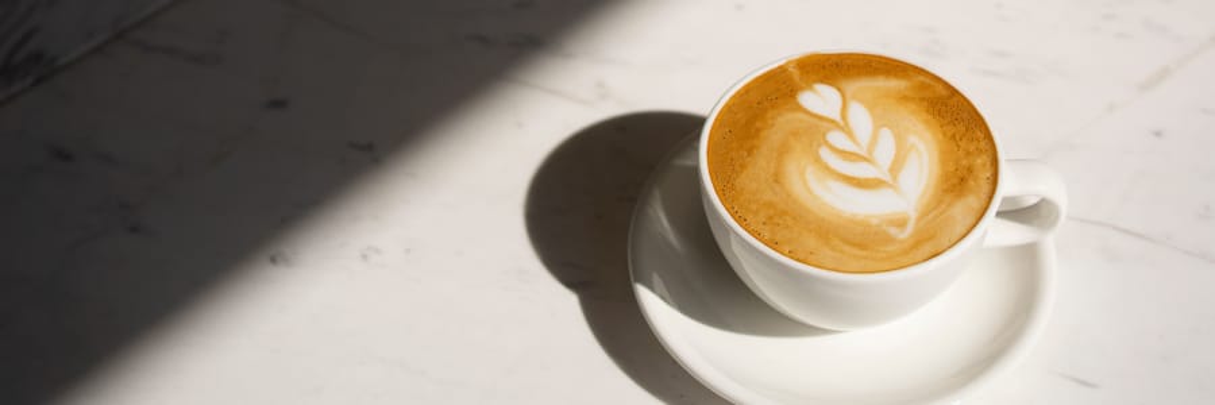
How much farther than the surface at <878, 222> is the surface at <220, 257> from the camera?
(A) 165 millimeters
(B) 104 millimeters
(B)
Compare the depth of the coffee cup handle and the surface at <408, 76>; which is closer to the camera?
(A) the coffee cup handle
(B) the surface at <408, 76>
(A)
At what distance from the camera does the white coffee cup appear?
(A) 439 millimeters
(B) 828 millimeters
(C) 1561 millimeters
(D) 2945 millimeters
(A)
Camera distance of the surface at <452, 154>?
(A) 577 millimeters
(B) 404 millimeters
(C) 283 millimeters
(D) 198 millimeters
(A)
